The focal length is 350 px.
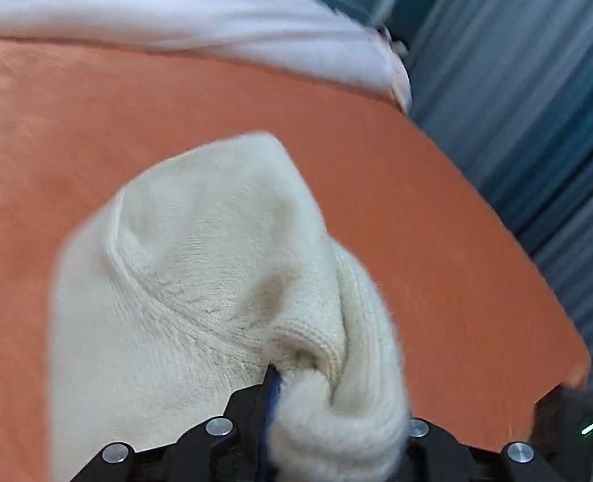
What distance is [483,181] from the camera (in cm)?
157.2

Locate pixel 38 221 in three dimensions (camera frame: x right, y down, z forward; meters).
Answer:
(-0.286, -0.029, 0.312)

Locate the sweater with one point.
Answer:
[204, 311]

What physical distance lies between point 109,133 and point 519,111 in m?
1.734

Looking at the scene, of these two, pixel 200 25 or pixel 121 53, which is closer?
pixel 121 53

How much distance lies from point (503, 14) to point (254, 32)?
1531 millimetres

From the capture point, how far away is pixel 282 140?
0.695 m

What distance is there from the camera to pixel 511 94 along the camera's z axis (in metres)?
1.434

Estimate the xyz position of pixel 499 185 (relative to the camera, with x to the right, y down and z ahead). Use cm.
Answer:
(98.4, -29.2, 149.3)

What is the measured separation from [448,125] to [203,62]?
1444 mm

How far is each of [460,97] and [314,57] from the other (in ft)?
3.418

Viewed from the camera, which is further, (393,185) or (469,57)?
(469,57)

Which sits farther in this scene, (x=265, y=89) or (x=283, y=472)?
(x=265, y=89)

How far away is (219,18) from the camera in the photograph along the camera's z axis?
86.1 cm

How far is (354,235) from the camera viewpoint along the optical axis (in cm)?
56.3

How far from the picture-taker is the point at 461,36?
1.700 metres

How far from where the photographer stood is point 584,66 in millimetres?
1074

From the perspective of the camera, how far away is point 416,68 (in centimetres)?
198.8
